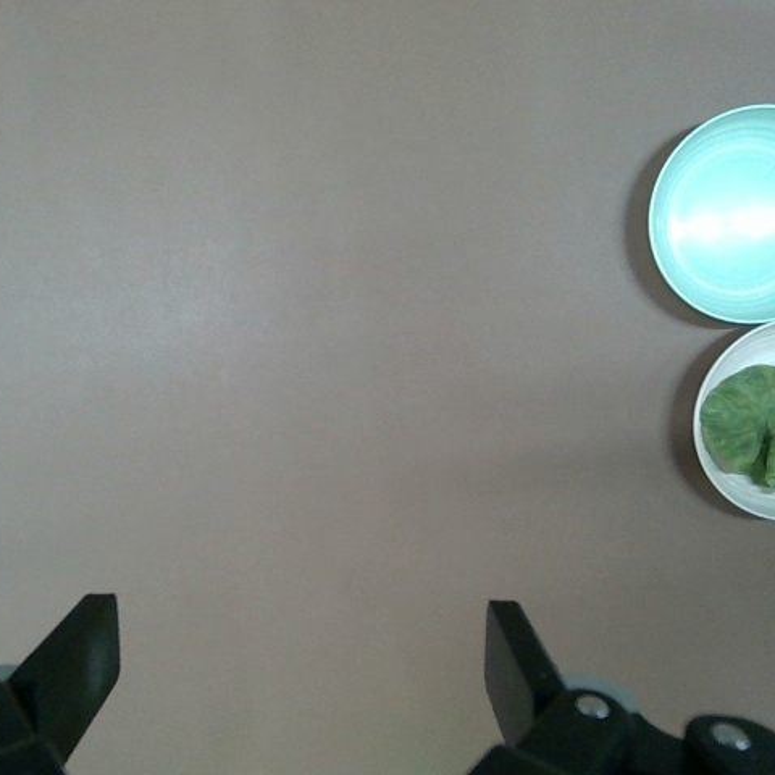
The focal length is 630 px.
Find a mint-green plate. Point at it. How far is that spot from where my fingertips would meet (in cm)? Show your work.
Where the fingertips would meet: at (303, 631), depth ≈ 16.4 cm
Mint-green plate: at (751, 205), depth ≈ 59.2 cm
Forward = object depth − fingertip depth = 59.2 − 16.4 = 42.8 cm
Right of the fingertips ≈ 40.1 cm
Down from the fingertips ≈ -24.2 cm
Total distance = √(forward² + right² + down²) = √(42.8² + 40.1² + (-24.2)²) = 63.4 cm
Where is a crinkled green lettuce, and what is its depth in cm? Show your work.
Position in the image: (759, 418)
Opposite edges: (755, 365), (766, 486)
Size in the image = √((766 − 755)² + (486 − 365)²) = 121 px
Actual size ≈ 11.7 cm
Distance = focal length × actual size ÷ size in the image = 630 × 11.7 ÷ 121 = 60.9 cm
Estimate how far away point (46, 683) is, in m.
0.116
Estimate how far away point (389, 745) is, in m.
0.668
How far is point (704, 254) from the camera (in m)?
0.597
